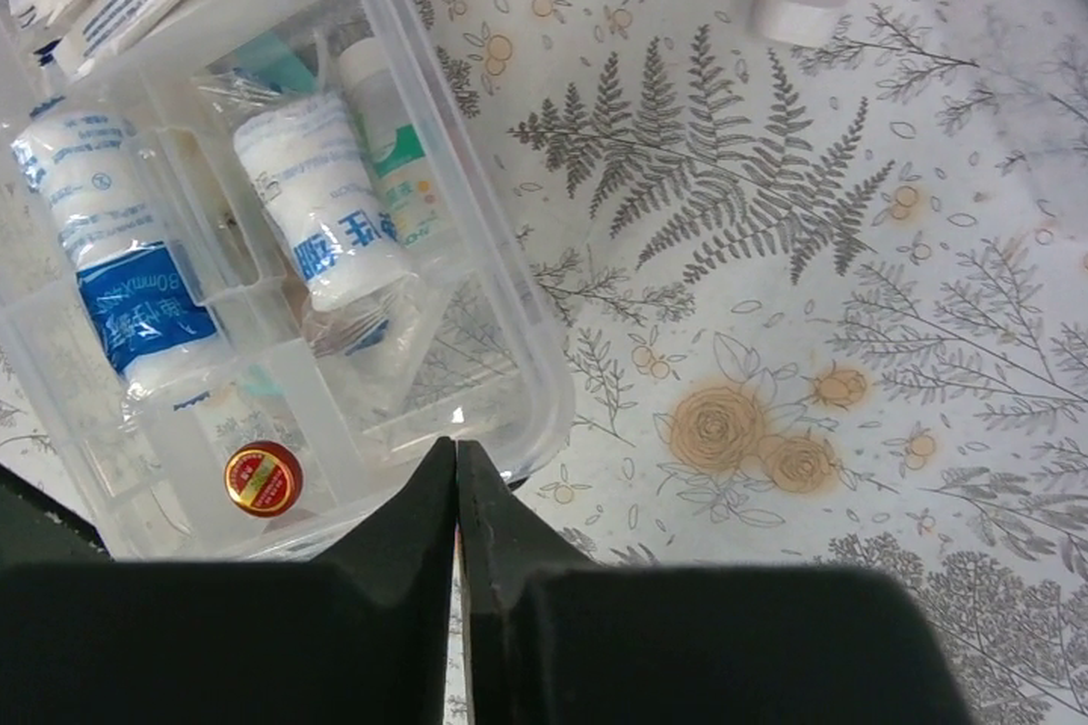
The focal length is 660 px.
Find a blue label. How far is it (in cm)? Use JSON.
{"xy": [145, 316], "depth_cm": 18.6}
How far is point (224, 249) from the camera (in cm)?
19.4
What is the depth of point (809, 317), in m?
0.285
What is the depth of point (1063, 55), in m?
0.251
